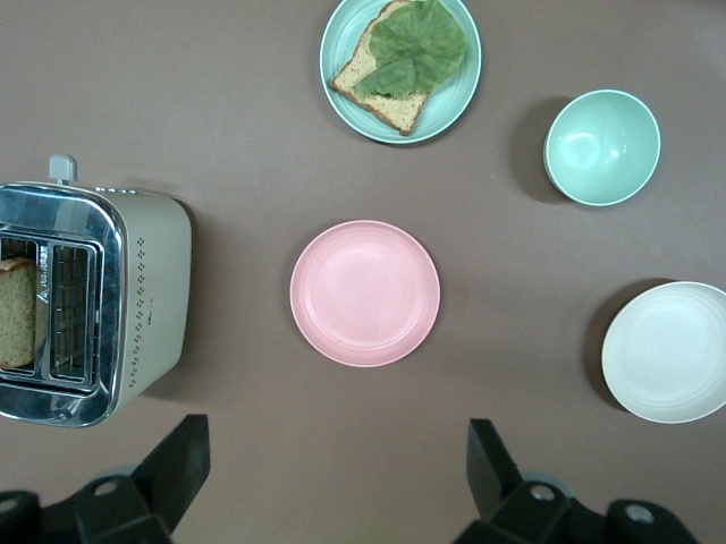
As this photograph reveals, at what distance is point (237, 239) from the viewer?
23.70 inches

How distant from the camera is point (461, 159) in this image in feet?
1.900

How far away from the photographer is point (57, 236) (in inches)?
16.76

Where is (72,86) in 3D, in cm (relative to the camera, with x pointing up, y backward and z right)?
(25.3, -57.8, -39.1)

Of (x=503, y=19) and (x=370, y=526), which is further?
(x=370, y=526)

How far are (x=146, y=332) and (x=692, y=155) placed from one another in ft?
2.339

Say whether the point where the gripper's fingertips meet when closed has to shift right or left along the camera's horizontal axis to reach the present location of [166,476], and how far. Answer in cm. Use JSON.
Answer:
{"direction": "left", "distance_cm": 4.5}

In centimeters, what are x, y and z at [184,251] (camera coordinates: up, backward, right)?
(3.3, -56.6, -23.5)

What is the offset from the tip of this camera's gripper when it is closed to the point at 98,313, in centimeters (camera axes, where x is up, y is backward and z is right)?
(2.5, -27.5, -26.0)

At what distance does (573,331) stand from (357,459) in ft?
1.169

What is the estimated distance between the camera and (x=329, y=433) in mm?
637

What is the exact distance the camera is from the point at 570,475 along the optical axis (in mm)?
632

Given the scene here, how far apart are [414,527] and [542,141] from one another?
0.580 m

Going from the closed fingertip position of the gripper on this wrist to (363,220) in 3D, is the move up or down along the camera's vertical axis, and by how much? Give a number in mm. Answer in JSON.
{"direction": "up", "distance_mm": 137}

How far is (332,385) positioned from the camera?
0.627 meters

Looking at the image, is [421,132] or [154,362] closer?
[154,362]

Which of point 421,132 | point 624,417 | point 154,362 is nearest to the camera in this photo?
point 154,362

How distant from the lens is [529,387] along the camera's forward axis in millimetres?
617

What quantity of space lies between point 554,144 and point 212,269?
479 millimetres

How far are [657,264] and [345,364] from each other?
0.447 m

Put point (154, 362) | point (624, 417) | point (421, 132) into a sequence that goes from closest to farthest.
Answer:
1. point (154, 362)
2. point (421, 132)
3. point (624, 417)

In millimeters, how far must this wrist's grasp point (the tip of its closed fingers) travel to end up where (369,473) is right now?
529

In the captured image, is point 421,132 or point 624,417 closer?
point 421,132

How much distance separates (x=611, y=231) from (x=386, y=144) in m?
0.324

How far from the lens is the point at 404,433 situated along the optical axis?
0.633 metres

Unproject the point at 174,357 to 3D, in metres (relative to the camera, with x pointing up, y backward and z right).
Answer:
(-0.108, -0.585, -0.257)

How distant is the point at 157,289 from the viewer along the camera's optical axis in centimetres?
50.3
